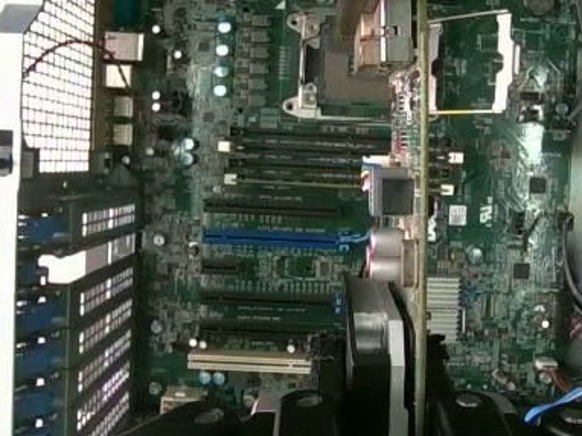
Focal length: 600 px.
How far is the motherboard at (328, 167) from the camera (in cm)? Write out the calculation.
Actual size ≈ 29.4 cm
Edge pixels: (125, 164), (567, 171)
Size in the image = √((567 − 125)² + (171 − 164)²) = 442 px
Depth = focal length × actual size ÷ size in the image = 600 × 29.4 ÷ 442 = 39.9 cm
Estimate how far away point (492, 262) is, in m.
0.403
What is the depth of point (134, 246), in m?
0.391
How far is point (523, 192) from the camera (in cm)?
40.2
